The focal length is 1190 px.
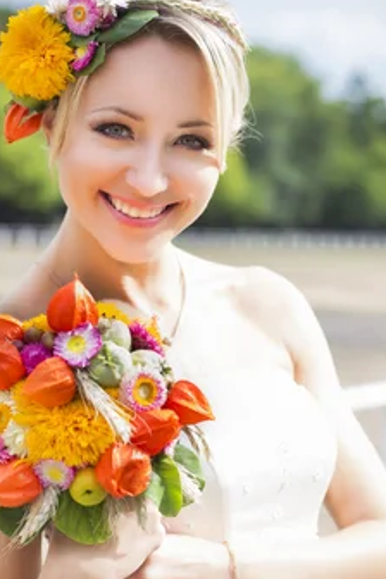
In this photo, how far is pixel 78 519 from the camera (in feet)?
4.35

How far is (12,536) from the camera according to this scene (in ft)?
4.46

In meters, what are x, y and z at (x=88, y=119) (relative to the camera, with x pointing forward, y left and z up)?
(1.57, 0.14, 0.22)

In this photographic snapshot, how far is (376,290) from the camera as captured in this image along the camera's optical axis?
44.1 m

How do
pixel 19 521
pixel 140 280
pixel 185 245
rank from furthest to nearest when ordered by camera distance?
pixel 185 245, pixel 140 280, pixel 19 521

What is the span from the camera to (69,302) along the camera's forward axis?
1.34m

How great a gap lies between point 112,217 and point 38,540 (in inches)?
17.0

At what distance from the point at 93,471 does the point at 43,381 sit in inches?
4.6

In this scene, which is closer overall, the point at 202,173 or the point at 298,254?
the point at 202,173

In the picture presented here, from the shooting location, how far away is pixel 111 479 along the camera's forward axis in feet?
4.22

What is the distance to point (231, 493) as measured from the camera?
1.63 m

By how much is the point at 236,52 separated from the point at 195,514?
633mm

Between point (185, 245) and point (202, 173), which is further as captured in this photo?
point (185, 245)

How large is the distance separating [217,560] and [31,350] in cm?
42

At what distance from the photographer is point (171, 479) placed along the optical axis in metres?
1.37

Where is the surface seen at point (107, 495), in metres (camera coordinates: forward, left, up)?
(1.33, 0.10, -0.23)

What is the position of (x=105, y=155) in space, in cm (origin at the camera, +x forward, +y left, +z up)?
(155, 11, 17)

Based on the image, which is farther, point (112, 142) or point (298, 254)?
point (298, 254)

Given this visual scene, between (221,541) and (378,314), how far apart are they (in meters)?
32.7

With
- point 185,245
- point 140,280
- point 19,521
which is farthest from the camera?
point 185,245

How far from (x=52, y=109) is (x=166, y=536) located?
60 cm

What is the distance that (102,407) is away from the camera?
1.30m

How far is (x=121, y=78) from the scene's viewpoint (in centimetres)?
157
